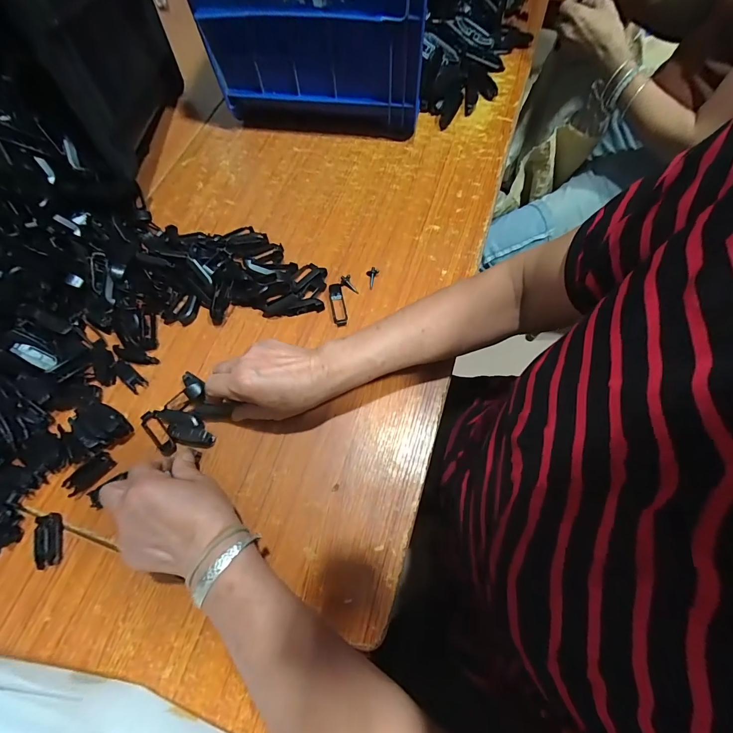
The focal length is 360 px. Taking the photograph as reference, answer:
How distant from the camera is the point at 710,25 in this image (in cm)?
52.2

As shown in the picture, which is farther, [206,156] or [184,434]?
[206,156]

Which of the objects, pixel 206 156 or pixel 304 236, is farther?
pixel 206 156

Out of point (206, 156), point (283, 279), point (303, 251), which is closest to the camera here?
point (283, 279)

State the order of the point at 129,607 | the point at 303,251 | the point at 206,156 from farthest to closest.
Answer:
the point at 206,156 > the point at 303,251 > the point at 129,607

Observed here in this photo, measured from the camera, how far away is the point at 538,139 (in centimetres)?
83.4

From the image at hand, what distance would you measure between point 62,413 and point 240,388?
24.6 cm

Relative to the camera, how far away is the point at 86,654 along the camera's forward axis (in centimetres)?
32.1

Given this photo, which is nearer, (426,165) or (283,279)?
(283,279)

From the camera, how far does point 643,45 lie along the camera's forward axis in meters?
0.825

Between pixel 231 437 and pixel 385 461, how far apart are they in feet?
0.565

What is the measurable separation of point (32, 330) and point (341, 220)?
15.93 inches

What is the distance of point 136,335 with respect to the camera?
436 millimetres

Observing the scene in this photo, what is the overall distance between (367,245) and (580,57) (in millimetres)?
599

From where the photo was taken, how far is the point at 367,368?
1.145 ft

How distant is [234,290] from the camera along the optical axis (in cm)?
44.8

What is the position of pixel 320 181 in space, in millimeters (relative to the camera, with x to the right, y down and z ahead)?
(-71, -285, 546)

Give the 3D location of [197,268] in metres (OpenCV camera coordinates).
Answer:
(-0.210, -0.122, 0.443)

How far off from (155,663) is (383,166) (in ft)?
2.143

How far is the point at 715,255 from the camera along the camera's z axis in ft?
0.588

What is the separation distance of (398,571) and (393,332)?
232 mm

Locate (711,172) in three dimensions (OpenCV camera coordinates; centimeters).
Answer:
(18.5, -10.5, 19.1)

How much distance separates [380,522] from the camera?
35.8cm
